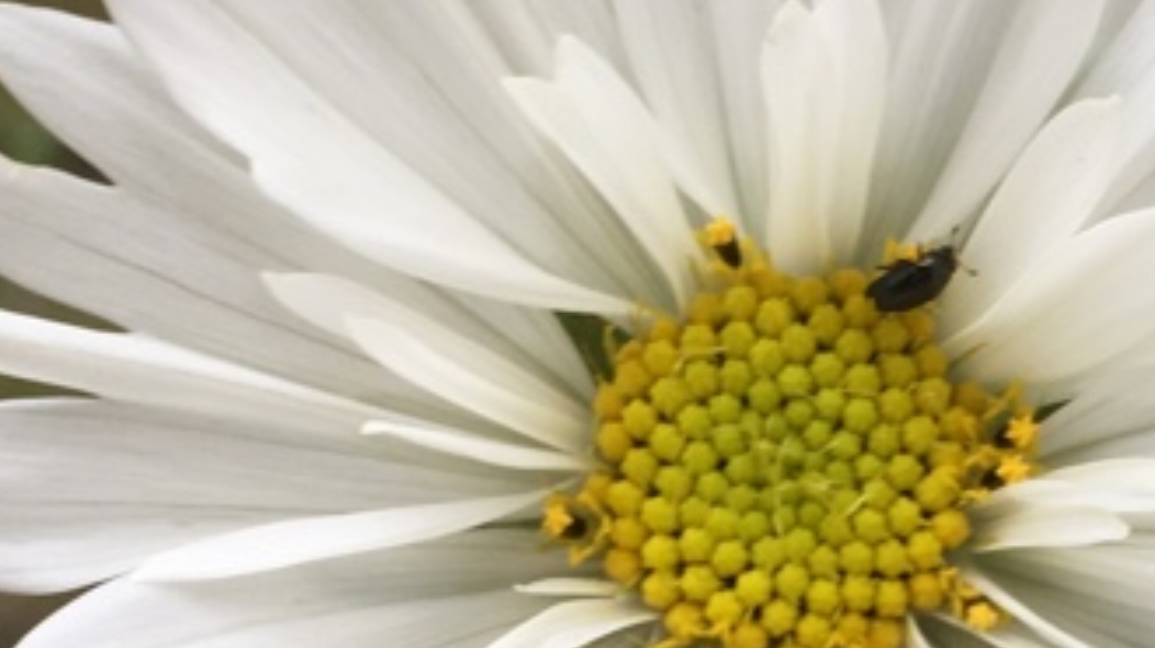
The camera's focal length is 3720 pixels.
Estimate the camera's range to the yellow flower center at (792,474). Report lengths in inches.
approx. 5.7 in
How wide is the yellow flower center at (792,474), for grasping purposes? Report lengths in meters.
approx. 0.017 m
